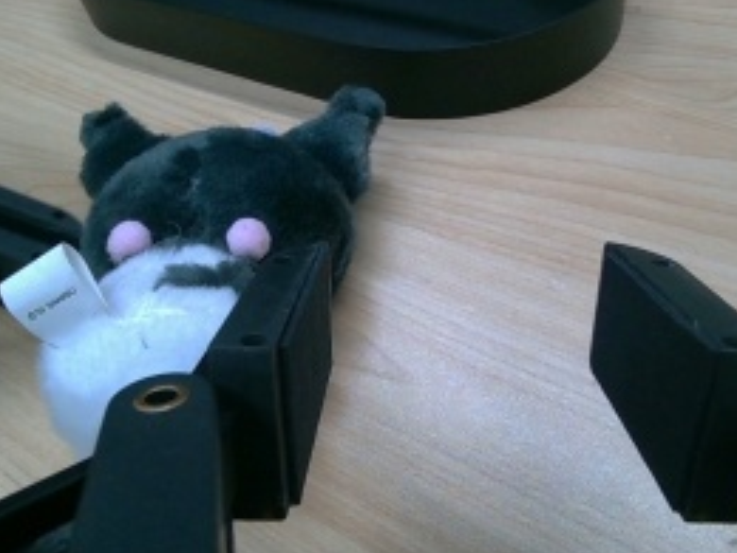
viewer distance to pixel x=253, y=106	25.9 centimetres
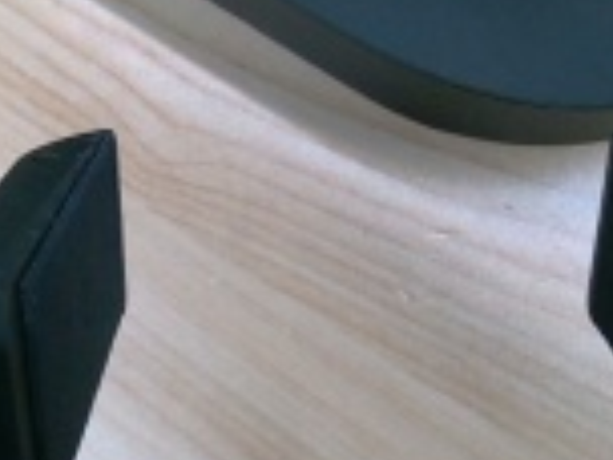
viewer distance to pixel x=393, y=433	18.7 centimetres
